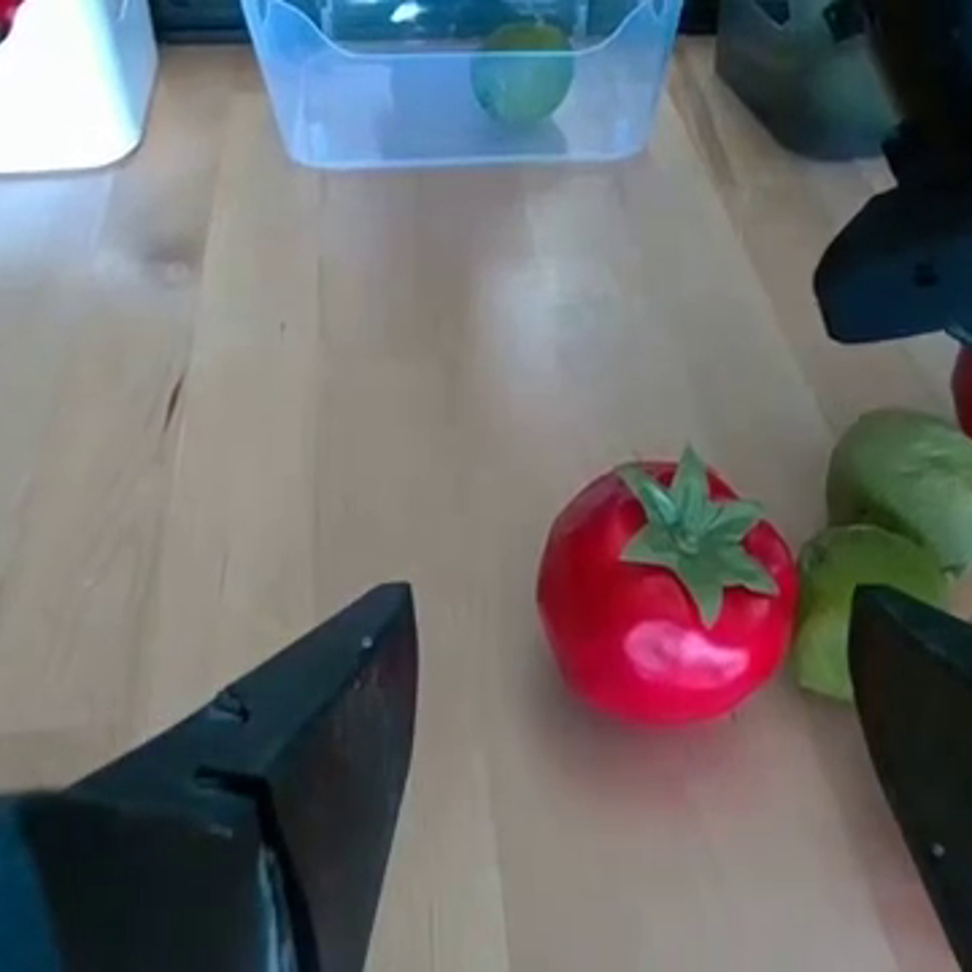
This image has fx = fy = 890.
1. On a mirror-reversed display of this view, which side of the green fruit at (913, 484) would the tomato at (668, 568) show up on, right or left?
right
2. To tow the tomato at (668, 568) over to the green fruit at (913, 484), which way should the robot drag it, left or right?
right
